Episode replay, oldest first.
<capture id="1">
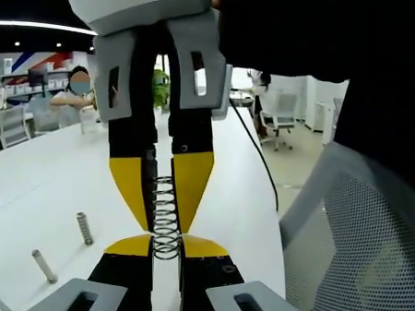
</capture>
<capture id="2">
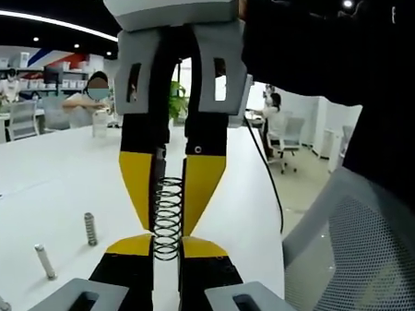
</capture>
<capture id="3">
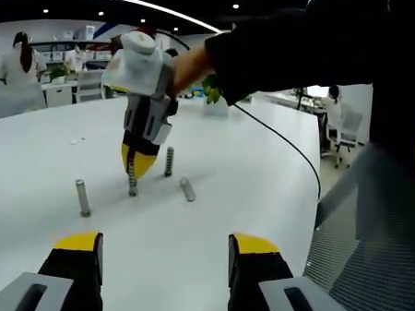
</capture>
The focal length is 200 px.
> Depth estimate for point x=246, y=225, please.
Approximately 27.7 cm
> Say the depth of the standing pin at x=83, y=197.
Approximately 21.6 cm
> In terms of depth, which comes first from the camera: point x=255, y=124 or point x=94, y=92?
Point x=255, y=124
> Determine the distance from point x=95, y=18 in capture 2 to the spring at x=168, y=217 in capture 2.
Approximately 490.9 cm
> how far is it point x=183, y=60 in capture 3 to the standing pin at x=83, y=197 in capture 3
Approximately 23.4 cm
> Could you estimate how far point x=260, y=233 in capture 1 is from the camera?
Approximately 29.7 cm
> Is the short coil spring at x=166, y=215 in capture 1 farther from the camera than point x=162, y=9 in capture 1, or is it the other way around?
The short coil spring at x=166, y=215 in capture 1
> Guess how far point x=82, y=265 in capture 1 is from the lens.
Approximately 19.8 cm
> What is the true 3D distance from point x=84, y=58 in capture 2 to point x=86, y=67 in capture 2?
Approximately 36.1 cm
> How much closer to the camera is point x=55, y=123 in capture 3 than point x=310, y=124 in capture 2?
398.7 cm
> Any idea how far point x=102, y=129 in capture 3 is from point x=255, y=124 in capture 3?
Approximately 65.5 cm
